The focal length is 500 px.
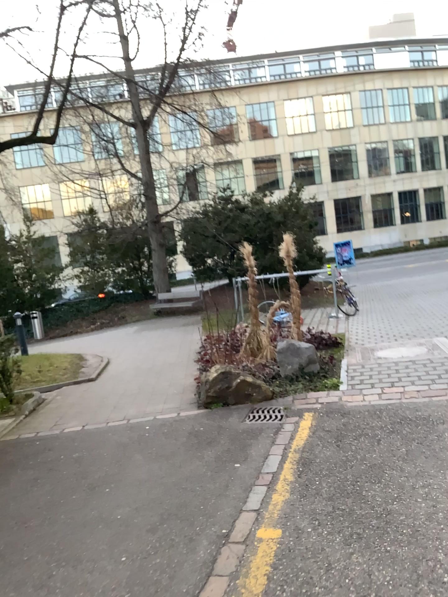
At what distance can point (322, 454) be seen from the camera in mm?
3695

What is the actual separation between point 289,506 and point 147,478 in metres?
1.16

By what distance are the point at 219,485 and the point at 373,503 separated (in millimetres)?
1049

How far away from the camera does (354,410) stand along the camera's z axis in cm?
458

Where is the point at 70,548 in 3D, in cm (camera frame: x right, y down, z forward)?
(-87, 145, 283)

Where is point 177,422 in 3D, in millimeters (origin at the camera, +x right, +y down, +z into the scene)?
(-452, 1291, 4945)

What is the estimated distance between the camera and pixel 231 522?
292 centimetres

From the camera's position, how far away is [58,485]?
146 inches

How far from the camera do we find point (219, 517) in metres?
2.98

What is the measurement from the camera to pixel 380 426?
4.07 meters

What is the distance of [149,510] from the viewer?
124 inches

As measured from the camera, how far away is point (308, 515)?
2855 mm

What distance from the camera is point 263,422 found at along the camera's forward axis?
465cm

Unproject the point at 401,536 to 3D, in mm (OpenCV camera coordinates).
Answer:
(903, 1238, 2525)
